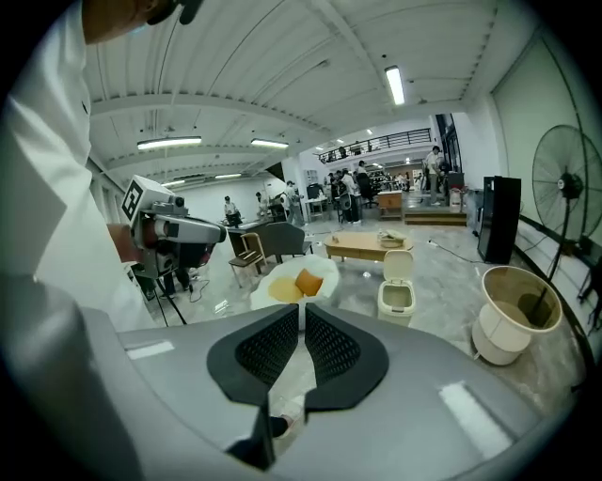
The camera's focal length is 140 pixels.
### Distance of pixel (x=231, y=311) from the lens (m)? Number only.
1.39

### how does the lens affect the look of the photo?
it's a wide fisheye shot, so straight lines look curved and the corners go black.

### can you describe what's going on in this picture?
it's a fisheye view from a gripper in a big, busy indoor workspace with a shiny floor and a white ceiling. there's some furniture and a couple of bins in the middle, and a robotic-looking device on a stand to the left. several people are standing around in the background near desks and a raised area.

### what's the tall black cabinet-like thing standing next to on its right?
a big round fan

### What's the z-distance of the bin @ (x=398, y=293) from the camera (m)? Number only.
0.84

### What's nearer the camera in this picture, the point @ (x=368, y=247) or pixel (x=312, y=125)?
point @ (x=368, y=247)

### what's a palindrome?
it's a word or phrase that reads the same forwards and backwards, like 'level'.

